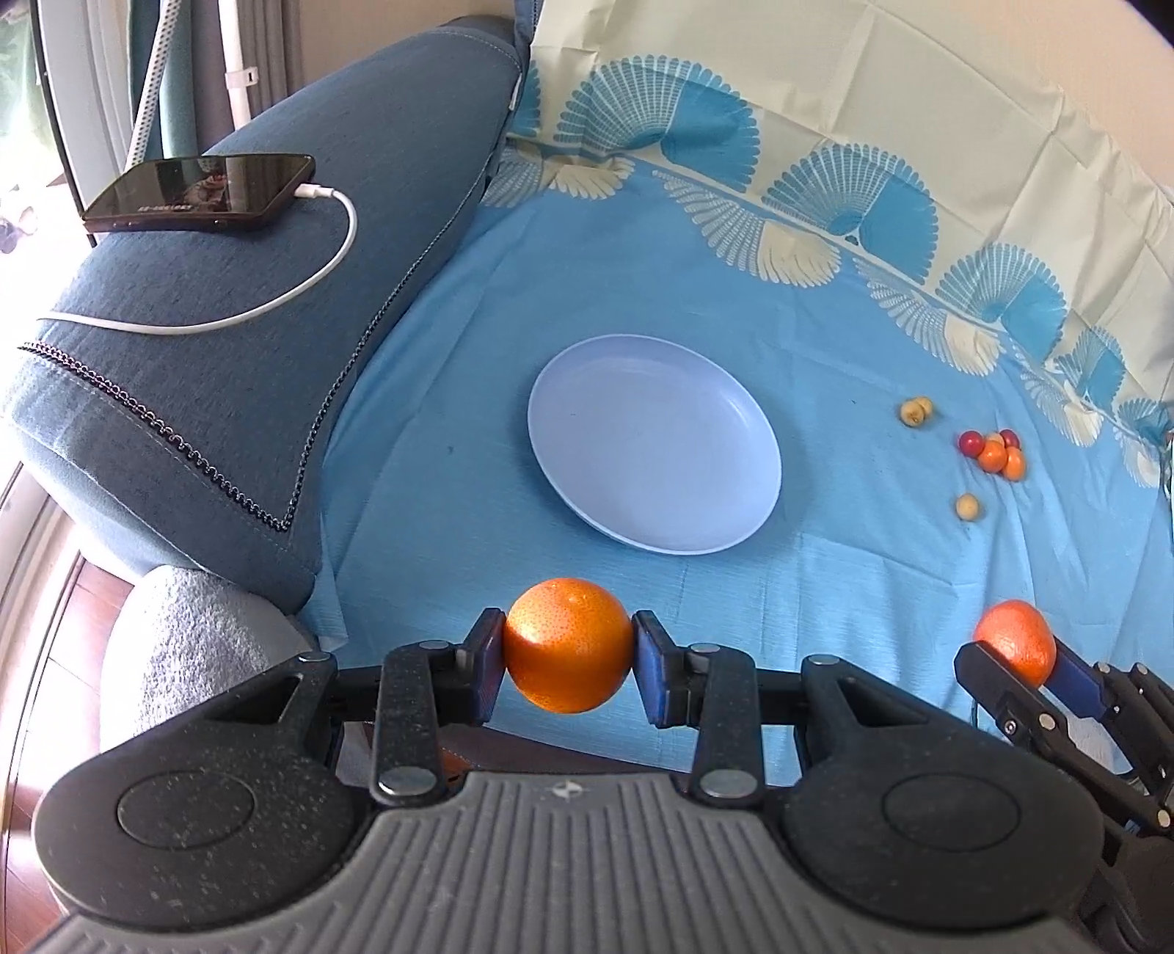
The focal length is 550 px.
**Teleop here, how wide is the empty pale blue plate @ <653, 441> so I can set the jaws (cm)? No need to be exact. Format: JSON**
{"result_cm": 19}

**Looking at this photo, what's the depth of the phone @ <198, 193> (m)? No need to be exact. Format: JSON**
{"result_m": 0.23}

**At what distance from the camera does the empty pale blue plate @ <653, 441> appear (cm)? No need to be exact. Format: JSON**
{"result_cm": 40}

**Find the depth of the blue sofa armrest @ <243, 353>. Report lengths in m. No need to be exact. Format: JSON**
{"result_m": 0.23}

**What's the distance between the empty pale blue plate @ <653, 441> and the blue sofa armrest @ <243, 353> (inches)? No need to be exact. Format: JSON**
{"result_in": 11}

